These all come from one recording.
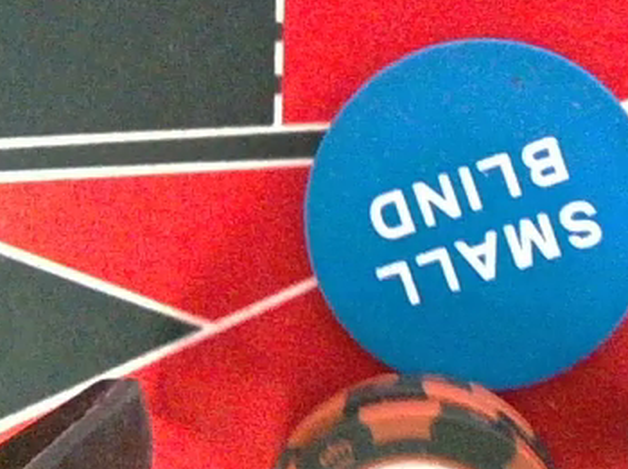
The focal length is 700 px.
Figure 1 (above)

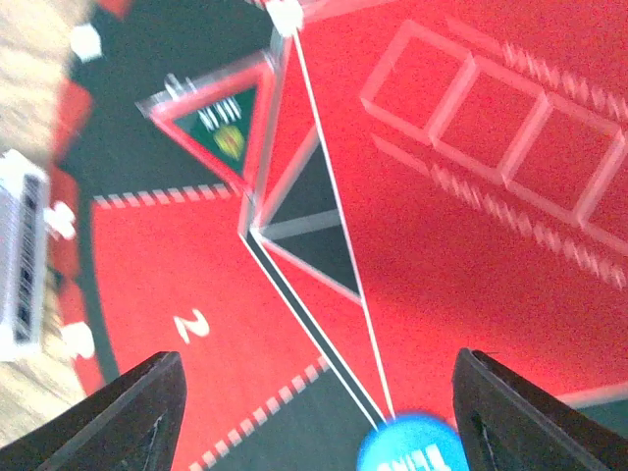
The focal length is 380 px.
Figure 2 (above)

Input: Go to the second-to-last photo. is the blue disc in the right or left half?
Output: Right.
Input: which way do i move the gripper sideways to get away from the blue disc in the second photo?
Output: Left.
